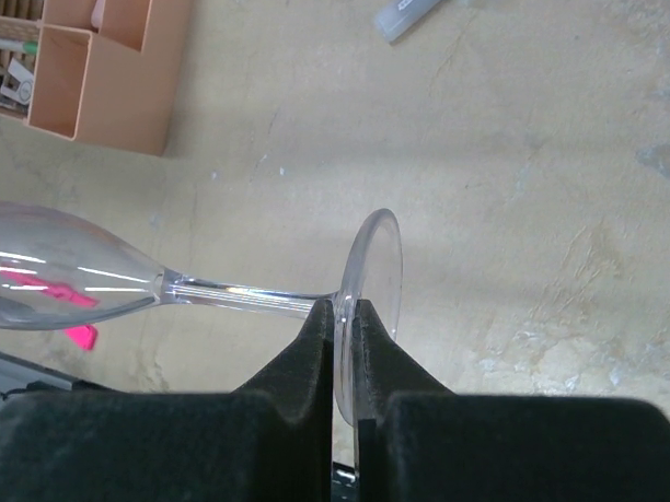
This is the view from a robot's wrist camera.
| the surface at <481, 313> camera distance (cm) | 32.5 |
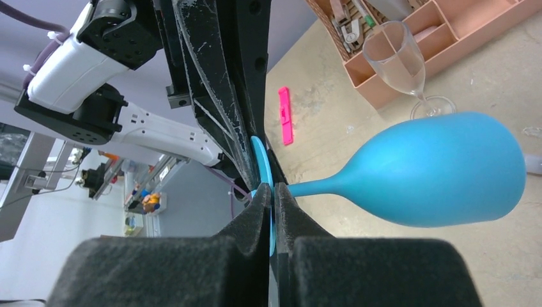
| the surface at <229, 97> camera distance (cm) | 17.4 |
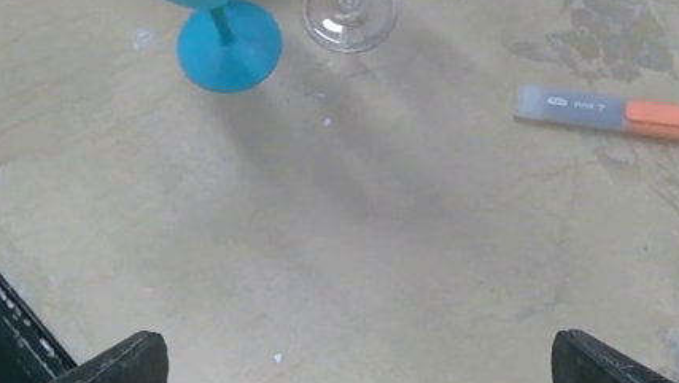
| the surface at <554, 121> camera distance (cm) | 47.5 |
